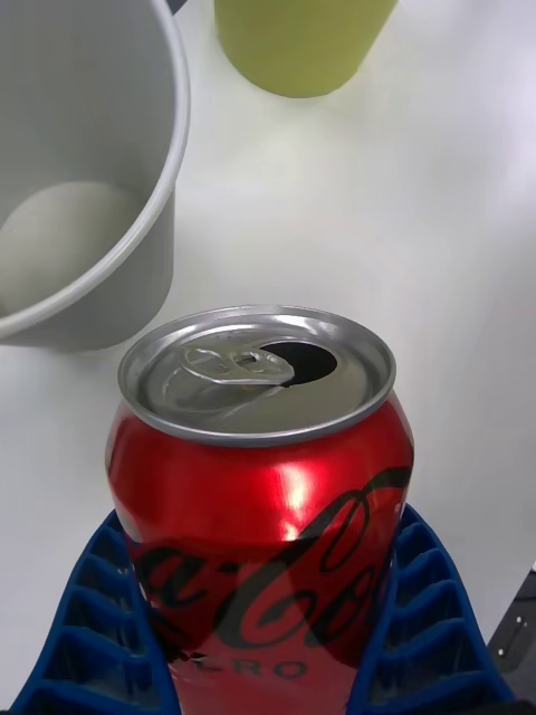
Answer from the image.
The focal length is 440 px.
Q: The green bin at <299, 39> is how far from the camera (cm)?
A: Looking through the camera, the green bin at <299, 39> is about 36.2 cm away.
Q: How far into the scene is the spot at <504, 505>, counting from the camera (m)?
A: The range from the camera to the spot at <504, 505> is 0.425 m.
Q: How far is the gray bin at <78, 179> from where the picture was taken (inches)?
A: Seen from the camera, the gray bin at <78, 179> lies at a depth of 15.4 in.
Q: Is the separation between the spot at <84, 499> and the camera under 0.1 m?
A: No
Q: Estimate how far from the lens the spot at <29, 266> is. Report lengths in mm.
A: The spot at <29, 266> has a depth from the camera of 388 mm.
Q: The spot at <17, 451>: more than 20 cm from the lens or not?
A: Yes
